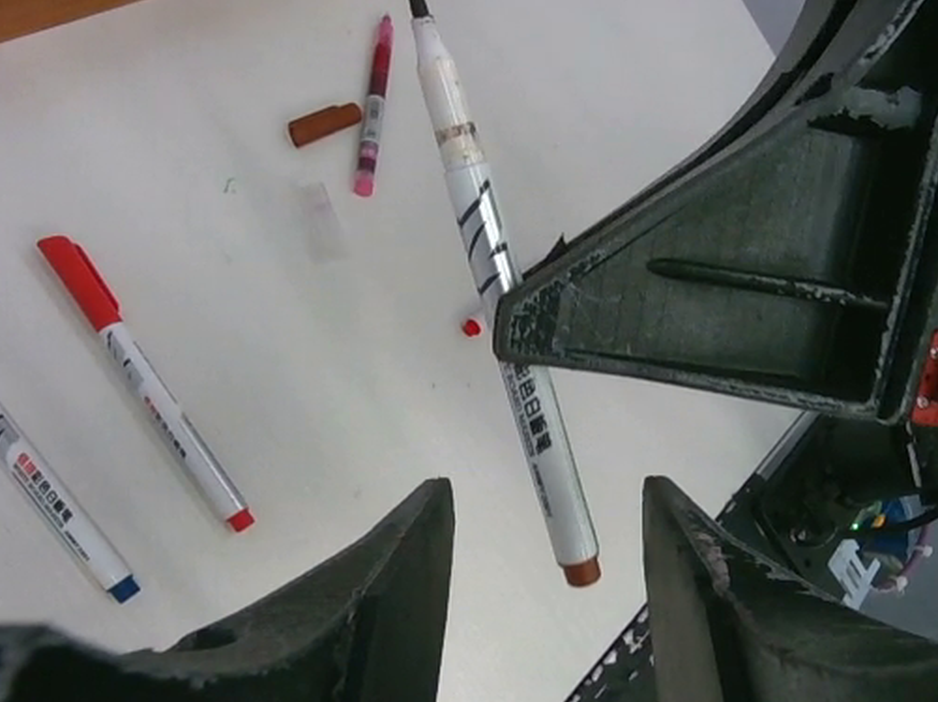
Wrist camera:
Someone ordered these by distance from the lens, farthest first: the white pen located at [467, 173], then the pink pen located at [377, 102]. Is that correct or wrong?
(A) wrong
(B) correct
(A)
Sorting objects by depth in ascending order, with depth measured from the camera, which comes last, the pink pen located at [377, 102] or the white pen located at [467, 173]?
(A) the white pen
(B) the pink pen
(B)
